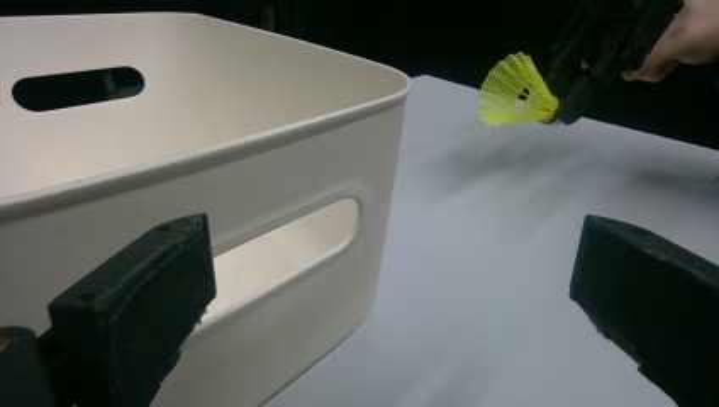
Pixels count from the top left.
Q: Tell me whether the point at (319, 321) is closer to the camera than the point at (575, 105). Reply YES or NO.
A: YES.
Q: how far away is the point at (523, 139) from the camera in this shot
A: The camera sees the point at (523, 139) at a depth of 48.9 cm.
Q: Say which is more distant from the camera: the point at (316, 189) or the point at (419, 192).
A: Comparing the point at (419, 192) and the point at (316, 189), the more distant object is the point at (419, 192).
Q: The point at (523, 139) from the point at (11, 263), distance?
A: From the point at (523, 139) to the point at (11, 263) it is 51.3 cm.
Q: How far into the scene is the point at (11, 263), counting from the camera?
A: From the viewpoint of this photo, the point at (11, 263) is 8.2 cm away.
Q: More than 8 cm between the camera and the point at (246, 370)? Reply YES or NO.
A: YES.
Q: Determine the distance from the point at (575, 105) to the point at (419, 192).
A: The point at (419, 192) lies at a distance from the point at (575, 105) of about 16.4 cm.
